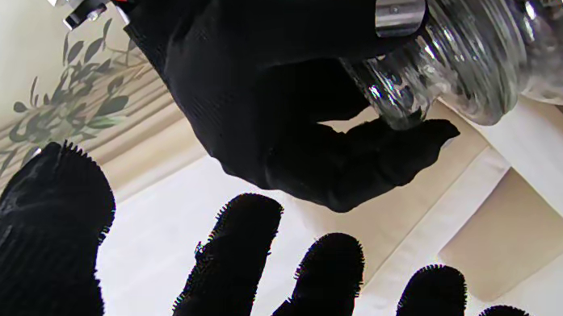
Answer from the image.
Measured point to point, the surface at (335, 172) and the surface at (294, 139) are 1.0 inches apart.
Measured point to point, the surface at (156, 245) and the surface at (413, 22) are 18.5 inches apart.
Measured point to point, the surface at (294, 250) and the surface at (386, 142) are 12.6 inches apart.
The additional distance from the camera to the surface at (294, 139), beyond the surface at (413, 22), is 2.4 inches.
